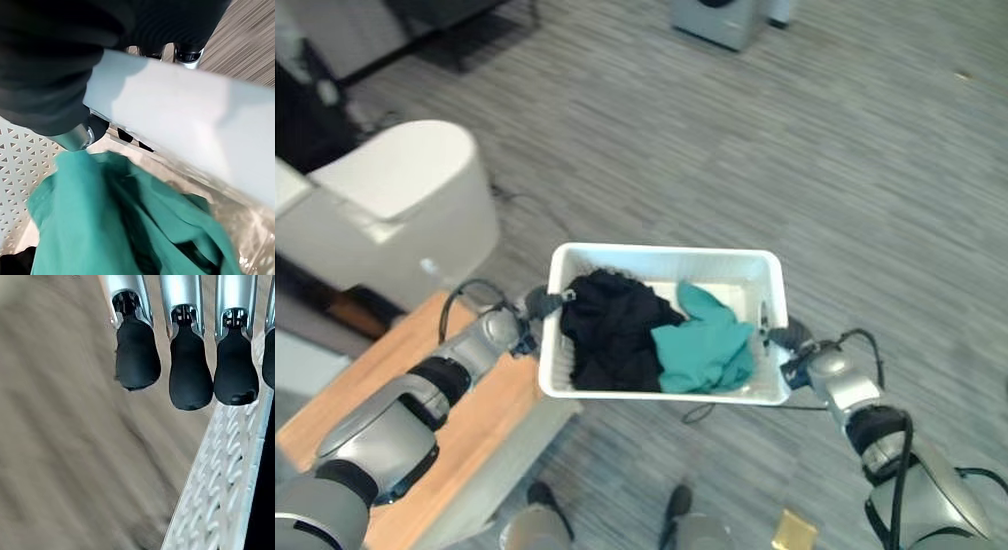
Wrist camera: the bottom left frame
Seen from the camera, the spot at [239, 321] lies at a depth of 104 mm.
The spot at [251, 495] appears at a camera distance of 106 mm.
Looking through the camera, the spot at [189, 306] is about 109 mm away.
